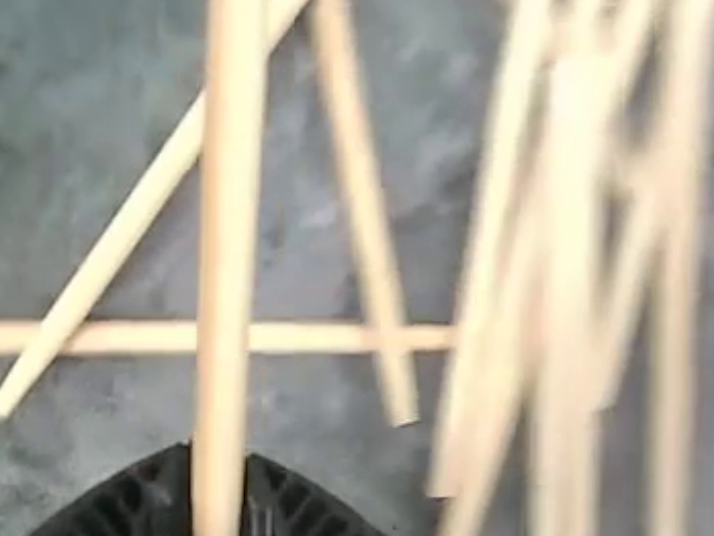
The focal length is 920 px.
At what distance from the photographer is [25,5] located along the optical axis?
0.152 metres

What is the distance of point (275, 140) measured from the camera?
0.546 ft

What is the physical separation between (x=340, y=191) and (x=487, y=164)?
0.092 ft

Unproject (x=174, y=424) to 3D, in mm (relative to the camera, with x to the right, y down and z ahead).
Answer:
(-34, 29, 170)

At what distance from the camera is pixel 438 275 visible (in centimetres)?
17.8

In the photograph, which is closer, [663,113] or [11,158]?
[11,158]

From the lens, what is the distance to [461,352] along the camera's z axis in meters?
0.178

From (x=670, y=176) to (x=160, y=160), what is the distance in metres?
0.096

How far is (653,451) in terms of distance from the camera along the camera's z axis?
0.638 ft

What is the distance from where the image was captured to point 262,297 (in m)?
0.170

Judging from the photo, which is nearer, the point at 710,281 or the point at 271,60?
the point at 271,60

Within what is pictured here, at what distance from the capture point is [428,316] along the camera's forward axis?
179 mm

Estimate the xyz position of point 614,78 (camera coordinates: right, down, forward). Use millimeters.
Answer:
(47, -34, 177)

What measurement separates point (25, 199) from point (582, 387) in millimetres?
110

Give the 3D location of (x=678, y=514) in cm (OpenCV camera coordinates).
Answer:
(6.8, 5.2, 19.9)

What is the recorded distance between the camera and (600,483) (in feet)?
0.636

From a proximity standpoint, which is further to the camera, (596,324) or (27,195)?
(596,324)

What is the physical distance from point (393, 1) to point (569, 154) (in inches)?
1.66

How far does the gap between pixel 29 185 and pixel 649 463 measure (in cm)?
13.5

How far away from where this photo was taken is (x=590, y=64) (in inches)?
6.79

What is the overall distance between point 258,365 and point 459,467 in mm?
45
